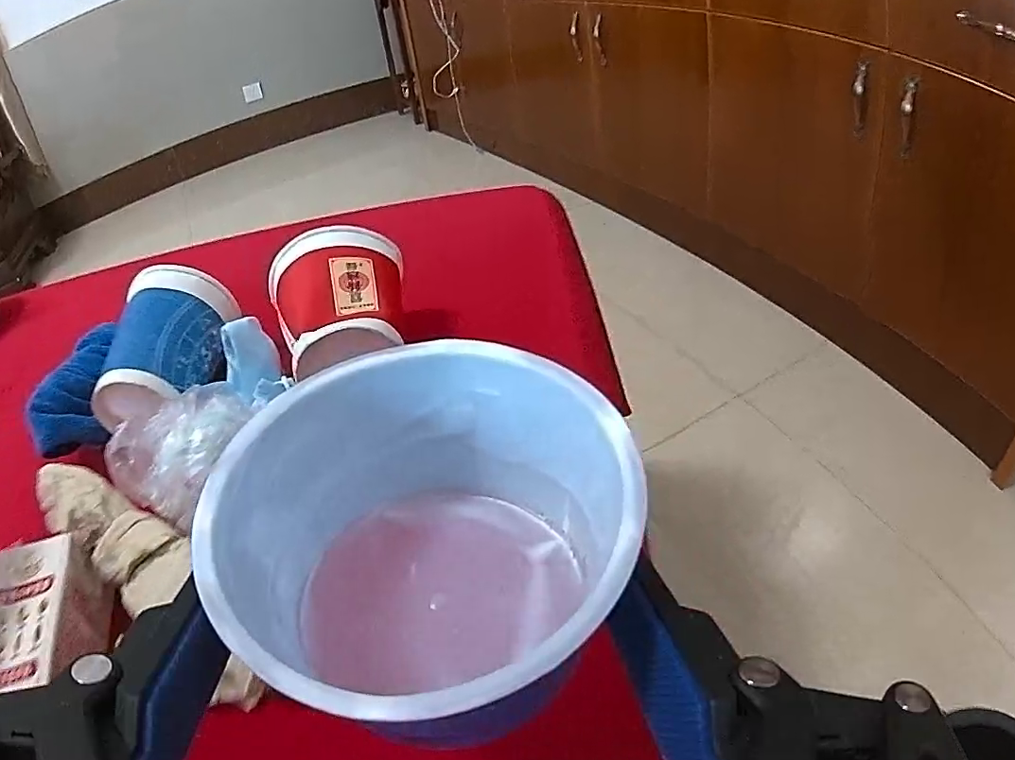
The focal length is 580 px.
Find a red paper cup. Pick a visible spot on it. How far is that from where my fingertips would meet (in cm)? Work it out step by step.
Where the fingertips would meet: at (427, 558), depth: about 12.9 cm
Red paper cup: at (334, 283), depth: about 27.2 cm
Forward = object depth - fingertip depth = 27.2 - 12.9 = 14.3 cm
Right of the fingertips: about -4.3 cm
Down from the fingertips: about -9.1 cm
Straight-line distance = sqrt(forward^2 + right^2 + down^2) = sqrt(14.3^2 + (-4.3)^2 + (-9.1)^2) = 17.5 cm
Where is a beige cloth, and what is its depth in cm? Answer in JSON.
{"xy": [134, 547], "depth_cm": 19.4}
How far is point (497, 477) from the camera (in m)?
0.134
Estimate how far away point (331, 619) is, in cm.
12.4
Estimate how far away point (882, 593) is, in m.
0.543
